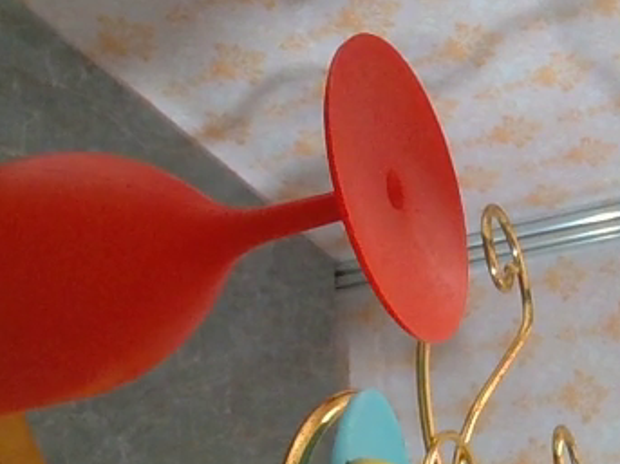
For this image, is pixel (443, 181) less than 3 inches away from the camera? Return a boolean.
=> false
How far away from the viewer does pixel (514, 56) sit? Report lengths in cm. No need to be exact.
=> 61 centimetres
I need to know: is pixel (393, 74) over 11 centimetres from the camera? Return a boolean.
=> true
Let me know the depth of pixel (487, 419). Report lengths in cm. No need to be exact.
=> 83 centimetres
